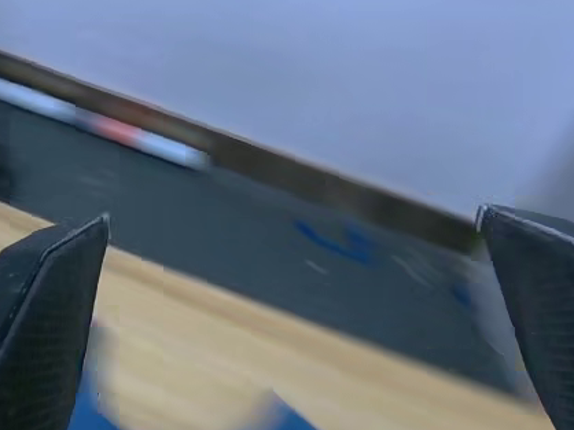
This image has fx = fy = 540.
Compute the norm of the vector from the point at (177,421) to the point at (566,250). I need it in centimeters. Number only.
18.7
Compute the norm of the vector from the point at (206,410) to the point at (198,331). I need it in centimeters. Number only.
3.6
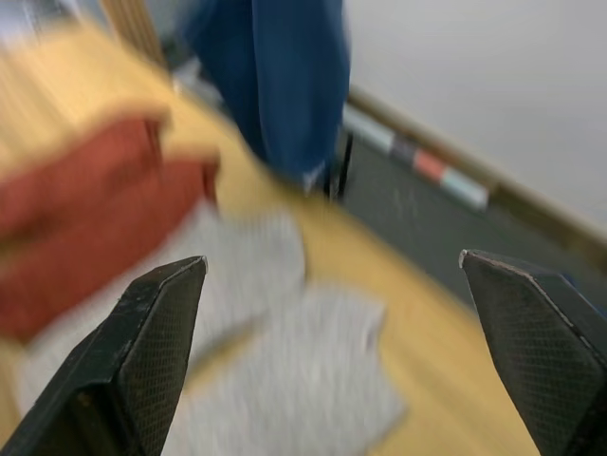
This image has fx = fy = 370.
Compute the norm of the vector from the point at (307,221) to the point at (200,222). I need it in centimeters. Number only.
8.0
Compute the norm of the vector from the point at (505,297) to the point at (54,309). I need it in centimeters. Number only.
26.3
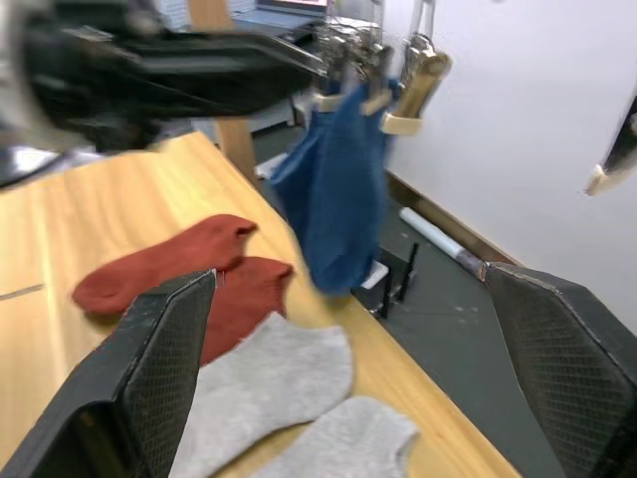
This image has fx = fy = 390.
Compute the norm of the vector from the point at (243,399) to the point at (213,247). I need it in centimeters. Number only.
17.1
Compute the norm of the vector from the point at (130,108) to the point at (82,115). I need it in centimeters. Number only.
1.8
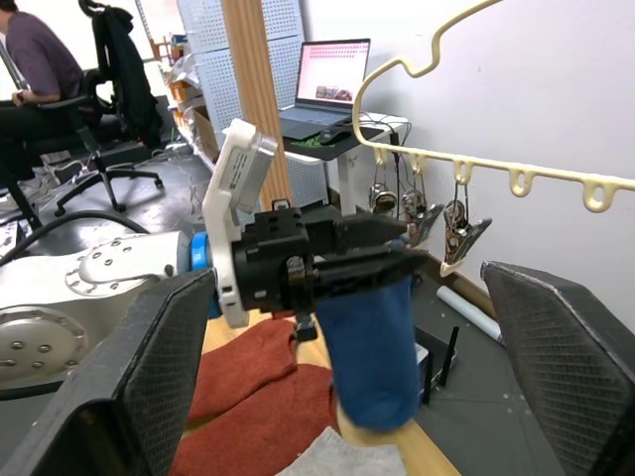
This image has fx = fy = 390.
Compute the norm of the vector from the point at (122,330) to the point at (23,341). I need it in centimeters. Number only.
16.6
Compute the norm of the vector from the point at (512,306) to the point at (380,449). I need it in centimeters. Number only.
28.7
